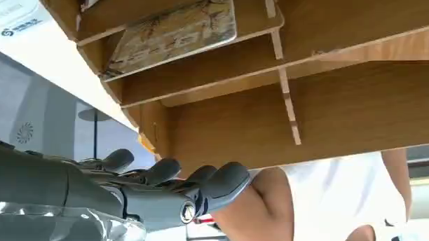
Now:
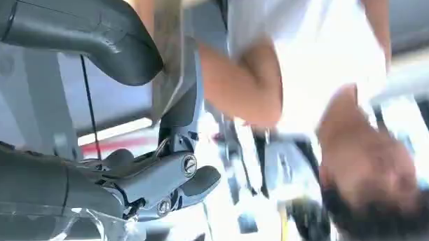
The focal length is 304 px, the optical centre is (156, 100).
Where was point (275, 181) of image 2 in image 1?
out of view
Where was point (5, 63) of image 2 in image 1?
[25, 134]
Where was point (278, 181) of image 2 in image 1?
out of view
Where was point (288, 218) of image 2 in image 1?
out of view
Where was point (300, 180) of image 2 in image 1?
out of view
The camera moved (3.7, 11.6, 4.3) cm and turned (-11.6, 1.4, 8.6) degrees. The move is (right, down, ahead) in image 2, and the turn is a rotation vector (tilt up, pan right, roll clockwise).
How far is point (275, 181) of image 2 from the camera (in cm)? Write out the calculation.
In image 1: out of view, so can't triangulate
Estimated depth ~ 176.5 cm
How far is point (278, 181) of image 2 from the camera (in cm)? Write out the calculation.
In image 1: out of view, so can't triangulate
Estimated depth ~ 175.5 cm
